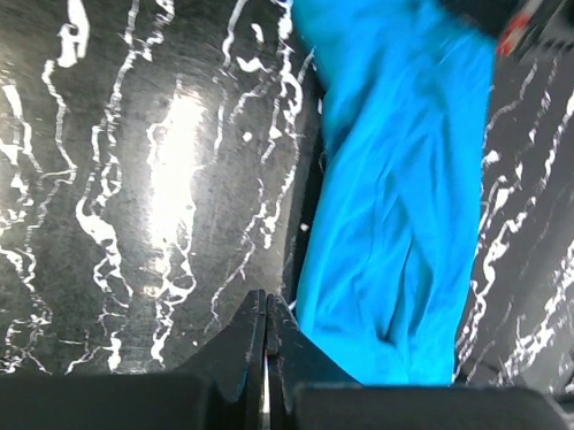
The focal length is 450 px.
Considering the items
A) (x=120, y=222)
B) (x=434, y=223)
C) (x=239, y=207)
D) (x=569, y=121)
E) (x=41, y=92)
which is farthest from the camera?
(x=569, y=121)

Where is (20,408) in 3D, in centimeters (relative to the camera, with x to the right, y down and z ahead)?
(-2.0, 1.4, 3.1)

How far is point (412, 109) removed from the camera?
359mm

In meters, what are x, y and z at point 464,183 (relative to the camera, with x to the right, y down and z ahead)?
(0.156, -0.028, 0.402)

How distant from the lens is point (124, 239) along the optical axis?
314 millimetres

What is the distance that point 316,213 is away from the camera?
0.360 metres

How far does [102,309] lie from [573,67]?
0.455m

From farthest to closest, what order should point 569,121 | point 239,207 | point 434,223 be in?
1. point 569,121
2. point 434,223
3. point 239,207

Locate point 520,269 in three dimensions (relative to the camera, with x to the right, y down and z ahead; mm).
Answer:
(257, 61, 496)

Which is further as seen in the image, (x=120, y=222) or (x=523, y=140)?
(x=523, y=140)

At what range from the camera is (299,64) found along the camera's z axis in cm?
31.9

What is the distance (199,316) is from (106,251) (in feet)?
0.309

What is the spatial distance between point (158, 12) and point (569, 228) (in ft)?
1.554

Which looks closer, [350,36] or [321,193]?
[350,36]

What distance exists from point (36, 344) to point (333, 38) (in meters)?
0.304

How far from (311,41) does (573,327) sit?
0.520m

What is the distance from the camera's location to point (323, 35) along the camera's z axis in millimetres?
312

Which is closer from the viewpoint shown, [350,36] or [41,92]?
[41,92]

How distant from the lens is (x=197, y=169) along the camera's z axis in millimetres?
317

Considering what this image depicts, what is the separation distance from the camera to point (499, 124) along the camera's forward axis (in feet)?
1.340

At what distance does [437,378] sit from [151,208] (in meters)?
0.366

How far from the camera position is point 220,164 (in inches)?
12.68

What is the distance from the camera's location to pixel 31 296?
11.90 inches
